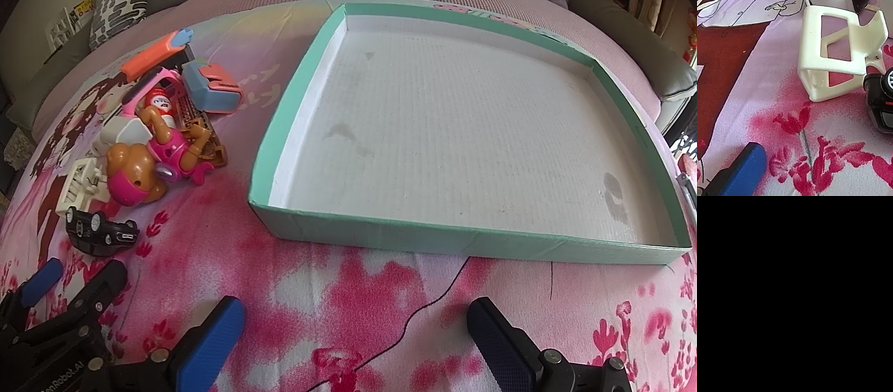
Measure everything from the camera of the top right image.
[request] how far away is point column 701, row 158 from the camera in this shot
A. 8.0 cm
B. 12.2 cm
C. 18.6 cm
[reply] B
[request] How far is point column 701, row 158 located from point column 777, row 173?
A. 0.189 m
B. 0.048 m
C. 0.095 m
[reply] B
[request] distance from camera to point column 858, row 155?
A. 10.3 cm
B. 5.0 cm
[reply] A
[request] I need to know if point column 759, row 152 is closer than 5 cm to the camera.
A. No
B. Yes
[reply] A
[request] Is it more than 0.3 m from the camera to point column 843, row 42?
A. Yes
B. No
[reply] B
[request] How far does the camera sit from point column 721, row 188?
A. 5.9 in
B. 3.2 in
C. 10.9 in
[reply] B
